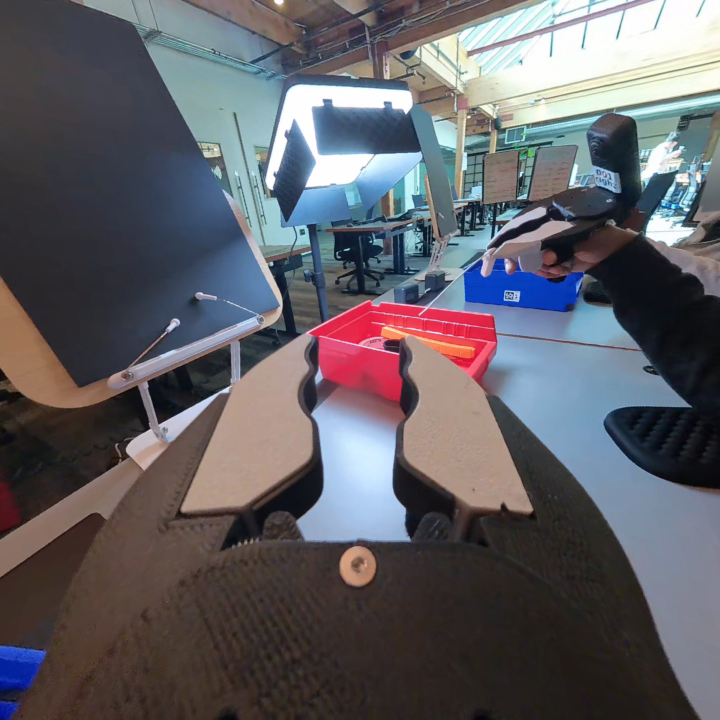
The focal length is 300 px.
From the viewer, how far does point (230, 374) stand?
7.080 feet

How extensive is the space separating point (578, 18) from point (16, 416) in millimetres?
7479

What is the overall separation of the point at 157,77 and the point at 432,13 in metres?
5.452

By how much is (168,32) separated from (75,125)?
5.340 metres

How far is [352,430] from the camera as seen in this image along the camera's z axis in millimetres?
469

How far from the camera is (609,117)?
319 millimetres

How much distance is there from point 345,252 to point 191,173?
3511mm

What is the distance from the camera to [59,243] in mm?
329

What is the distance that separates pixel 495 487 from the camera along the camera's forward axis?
6.7 cm

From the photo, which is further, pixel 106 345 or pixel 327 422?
pixel 327 422

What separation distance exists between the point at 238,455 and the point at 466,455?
5.6cm

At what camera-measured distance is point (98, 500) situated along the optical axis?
1.288 feet

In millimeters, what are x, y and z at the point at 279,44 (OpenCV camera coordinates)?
(-1287, -5044, 4834)

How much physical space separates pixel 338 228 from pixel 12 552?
3.552 metres

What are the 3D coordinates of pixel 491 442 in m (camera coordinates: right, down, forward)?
(0.034, 0.021, 0.077)

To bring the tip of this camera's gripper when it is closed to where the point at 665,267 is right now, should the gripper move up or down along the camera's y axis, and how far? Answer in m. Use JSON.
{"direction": "up", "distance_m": 0.101}

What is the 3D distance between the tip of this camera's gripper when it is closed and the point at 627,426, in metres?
0.445

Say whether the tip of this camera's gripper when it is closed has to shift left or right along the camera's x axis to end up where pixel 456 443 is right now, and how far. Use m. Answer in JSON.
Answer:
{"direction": "right", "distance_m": 0.025}

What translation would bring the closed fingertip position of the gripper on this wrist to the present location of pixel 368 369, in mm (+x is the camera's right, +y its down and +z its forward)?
(15, 25, 372)

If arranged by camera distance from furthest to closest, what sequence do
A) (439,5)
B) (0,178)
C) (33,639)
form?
1. (439,5)
2. (0,178)
3. (33,639)

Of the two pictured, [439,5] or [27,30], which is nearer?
[27,30]

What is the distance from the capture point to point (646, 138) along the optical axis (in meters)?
4.786

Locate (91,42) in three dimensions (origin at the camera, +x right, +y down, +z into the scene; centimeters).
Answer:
(-34.7, -40.9, 39.0)

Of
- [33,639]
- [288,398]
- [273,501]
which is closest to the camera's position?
[273,501]

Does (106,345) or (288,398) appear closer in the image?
(288,398)

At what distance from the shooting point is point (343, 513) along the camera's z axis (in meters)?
0.345

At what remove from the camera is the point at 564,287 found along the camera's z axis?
78.0cm
